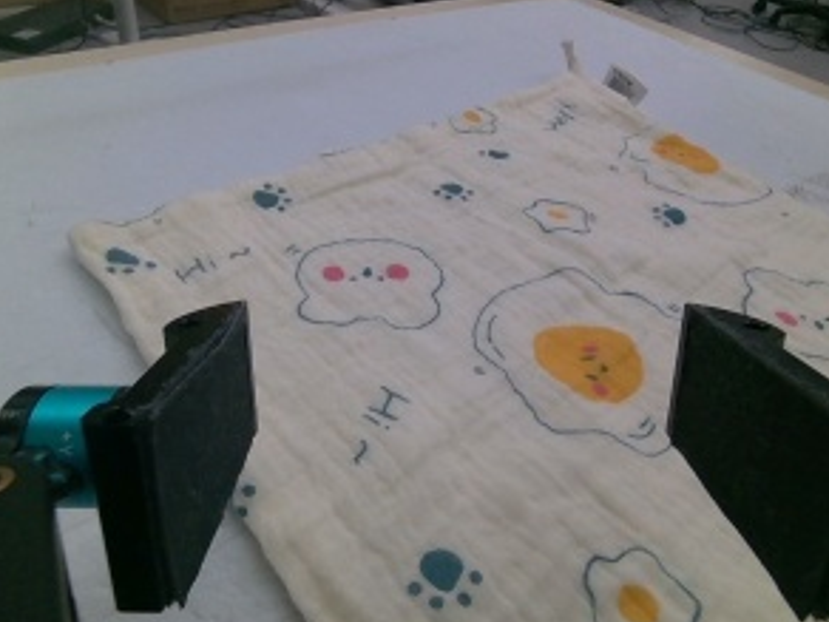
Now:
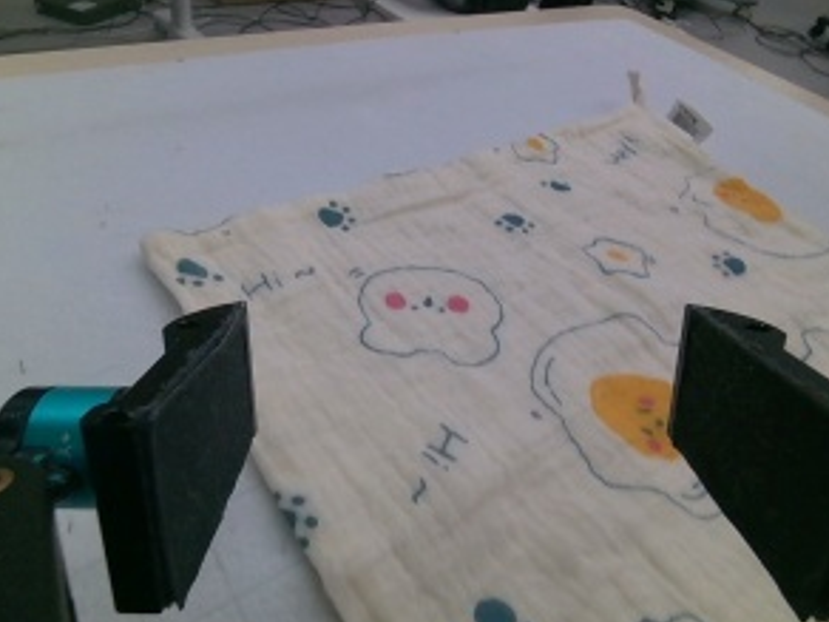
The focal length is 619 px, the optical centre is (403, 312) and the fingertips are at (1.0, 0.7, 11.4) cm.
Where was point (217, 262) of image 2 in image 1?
[149, 249]
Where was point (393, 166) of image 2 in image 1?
[328, 146]
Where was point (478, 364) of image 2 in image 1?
[419, 327]
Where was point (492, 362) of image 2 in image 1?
[433, 323]
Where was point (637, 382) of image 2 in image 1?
[580, 331]
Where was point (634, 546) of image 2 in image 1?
[582, 487]
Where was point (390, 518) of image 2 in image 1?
[331, 480]
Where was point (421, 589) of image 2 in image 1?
[364, 546]
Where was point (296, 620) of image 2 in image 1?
[238, 590]
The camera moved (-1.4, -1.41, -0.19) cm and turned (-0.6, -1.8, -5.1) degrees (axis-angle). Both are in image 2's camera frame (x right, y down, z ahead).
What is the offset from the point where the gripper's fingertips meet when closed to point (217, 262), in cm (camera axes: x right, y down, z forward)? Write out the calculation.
In image 1: (149, 249)
Lens distortion: small
With the camera's turn undone = (149, 249) rotated by (0.6, 1.8, 5.1) degrees = (178, 222)
Disparity in y = 222 - 262 = -40 px
Pixels from centre = 222 - 312 = -90 px
Depth = (focal length · move down - pixels from centre · move ahead) / disparity = (619 · (-1.41) - (-90) · (-0.19)) / (-40) = (-872.79 - 17.1) / (-40) = -889.89 / (-40) = 22.2 cm
Right of the camera = (x - centre x) · depth / focal length = (217 - 403) · 22.2 / 619 = -6.7 cm
Down from the camera = (y - centre y) · depth / focal length = (262 - 312) · 22.2 / 619 = -1.8 cm
Offset = (right, down, depth) - fingertips = (-6.7, -1.8, 22.2) - (1.0, 0.7, 11.4) = (-7.7, -2.5, 10.8) cm
Is that point where the fingertips would close? no
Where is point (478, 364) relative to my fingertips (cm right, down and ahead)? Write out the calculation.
In image 1: (419, 327)
Lens distortion: small
With the camera's turn undone = (419, 327) rotated by (0.6, 1.8, 5.1) degrees = (437, 323)
Disparity in x = 437 - 478 = -41 px
Pixels from centre = 437 - 403 = 34 px
Depth = (focal length · move right - pixels from centre · move ahead) / disparity = (619 · (-1.4) - 34 · (-0.19)) / (-41) = (-866.6 - (-6.46)) / (-41) = -860.14 / (-41) = 21.0 cm
Right of the camera = (x - centre x) · depth / focal length = (478 - 403) · 21.0 / 619 = 2.5 cm
Down from the camera = (y - centre y) · depth / focal length = (364 - 312) · 21.0 / 619 = 1.8 cm
Offset = (right, down, depth) - fingertips = (2.5, 1.8, 21.0) - (1.0, 0.7, 11.4) = (1.5, 1.1, 9.6) cm
Is that point where the fingertips would close? no
